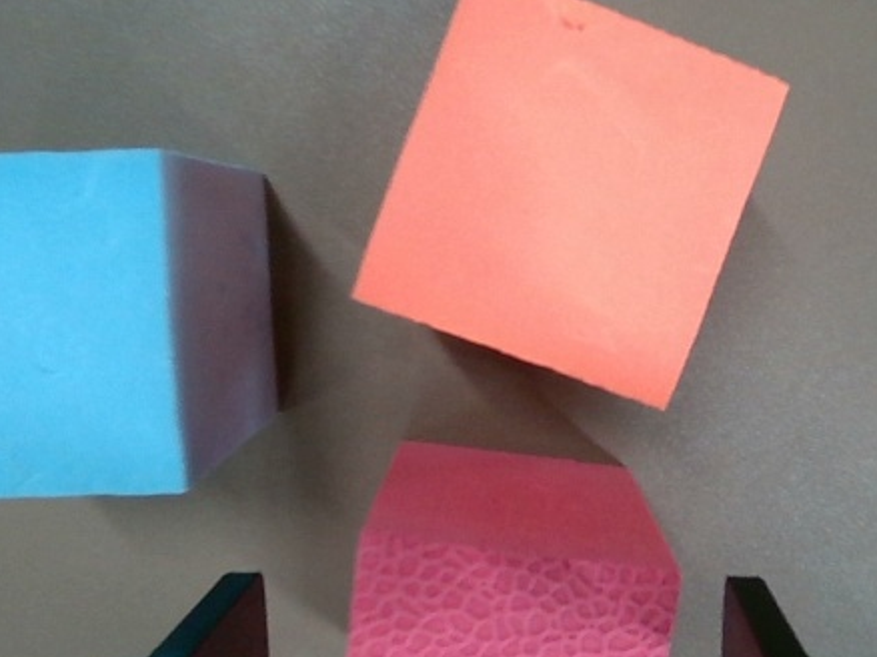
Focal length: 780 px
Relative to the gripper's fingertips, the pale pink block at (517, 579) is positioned 0.006 metres right, 0.018 metres up and 0.022 metres back.
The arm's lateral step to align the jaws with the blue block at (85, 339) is 0.069 metres left.
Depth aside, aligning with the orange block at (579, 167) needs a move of 0.017 metres right and 0.092 metres up.
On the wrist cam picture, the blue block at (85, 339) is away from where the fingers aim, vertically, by 0.062 metres up.
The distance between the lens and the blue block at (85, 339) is 0.134 metres.
